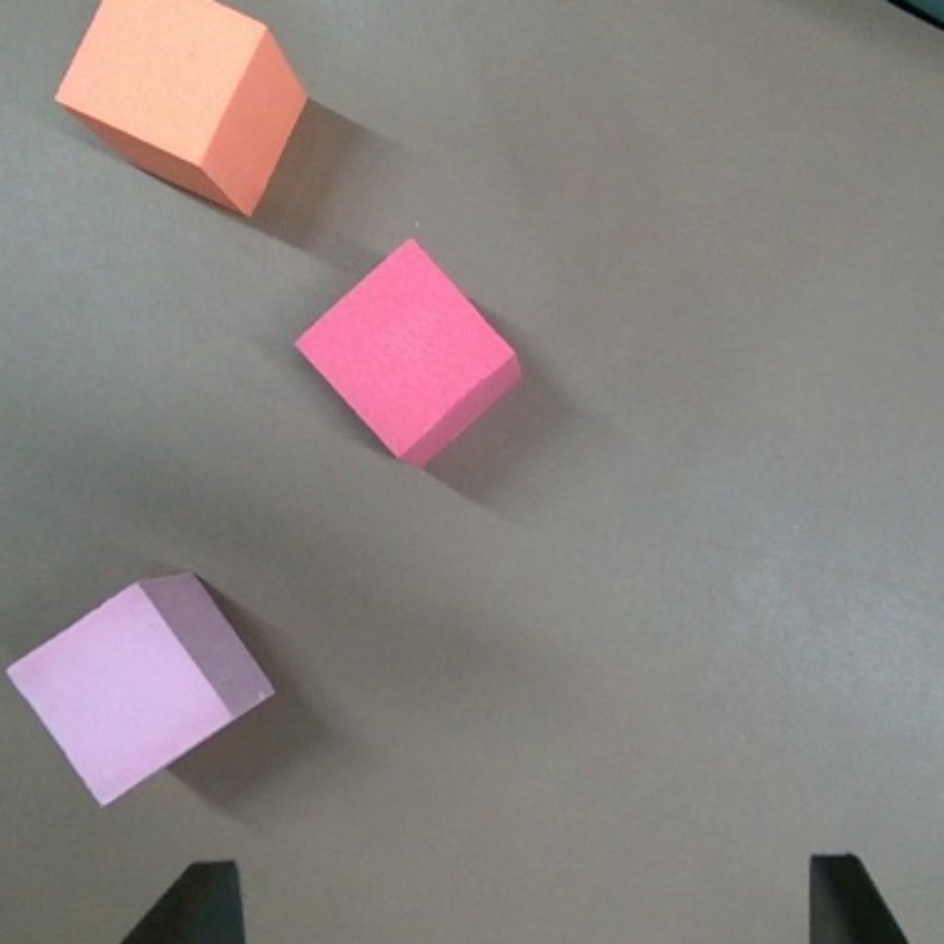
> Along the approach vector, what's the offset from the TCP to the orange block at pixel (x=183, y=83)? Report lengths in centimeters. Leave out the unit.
22.0
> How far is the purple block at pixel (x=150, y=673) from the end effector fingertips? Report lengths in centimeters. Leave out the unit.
24.7
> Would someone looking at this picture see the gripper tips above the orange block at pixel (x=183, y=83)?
no
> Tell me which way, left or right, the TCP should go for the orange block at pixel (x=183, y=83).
left
